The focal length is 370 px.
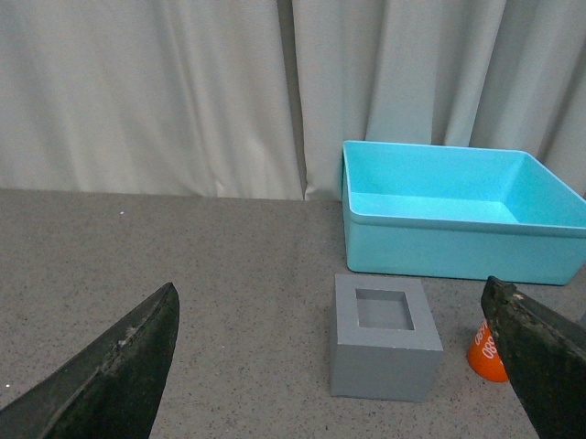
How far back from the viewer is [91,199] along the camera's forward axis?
0.659m

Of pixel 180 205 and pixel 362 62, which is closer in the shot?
pixel 362 62

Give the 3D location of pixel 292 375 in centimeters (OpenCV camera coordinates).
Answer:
(0.0, 15.4, 37.4)

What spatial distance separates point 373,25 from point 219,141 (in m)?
0.297

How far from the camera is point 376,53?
1.799ft

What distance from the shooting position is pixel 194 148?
63.1 centimetres

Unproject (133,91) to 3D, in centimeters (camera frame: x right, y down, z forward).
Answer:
(-25.2, -21.2, 57.5)

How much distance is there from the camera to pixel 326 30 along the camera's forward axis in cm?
51.0

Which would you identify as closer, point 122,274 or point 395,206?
point 122,274

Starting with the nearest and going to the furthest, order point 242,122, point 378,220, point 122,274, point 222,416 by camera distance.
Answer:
point 222,416 → point 378,220 → point 122,274 → point 242,122

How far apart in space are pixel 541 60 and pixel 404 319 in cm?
47.7

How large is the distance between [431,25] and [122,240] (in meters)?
0.553

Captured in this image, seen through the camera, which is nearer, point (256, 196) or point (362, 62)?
point (362, 62)

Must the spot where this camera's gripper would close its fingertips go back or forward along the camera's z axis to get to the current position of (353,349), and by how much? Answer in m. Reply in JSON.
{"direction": "forward", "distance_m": 0.214}

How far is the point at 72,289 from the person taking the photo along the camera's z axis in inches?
18.45

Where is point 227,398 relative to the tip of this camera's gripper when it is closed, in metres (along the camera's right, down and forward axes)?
(-0.073, 0.149, 0.250)

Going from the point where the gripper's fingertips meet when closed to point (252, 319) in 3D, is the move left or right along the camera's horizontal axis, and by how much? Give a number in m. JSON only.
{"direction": "left", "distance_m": 0.058}

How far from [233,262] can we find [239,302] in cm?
7.9

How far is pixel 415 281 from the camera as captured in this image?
15.08 inches

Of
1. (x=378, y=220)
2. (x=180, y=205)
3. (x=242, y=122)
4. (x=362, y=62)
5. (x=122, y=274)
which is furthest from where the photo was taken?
(x=180, y=205)

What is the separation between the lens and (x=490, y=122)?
623mm

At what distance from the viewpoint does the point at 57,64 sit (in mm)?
561

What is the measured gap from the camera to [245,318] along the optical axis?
1.427 ft

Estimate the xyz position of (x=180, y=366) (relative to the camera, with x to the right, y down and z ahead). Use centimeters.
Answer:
(-11.6, 14.7, 37.9)

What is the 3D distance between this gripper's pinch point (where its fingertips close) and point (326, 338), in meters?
0.332

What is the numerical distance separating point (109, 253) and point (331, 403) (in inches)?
14.87

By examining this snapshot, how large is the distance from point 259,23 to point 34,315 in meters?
0.480
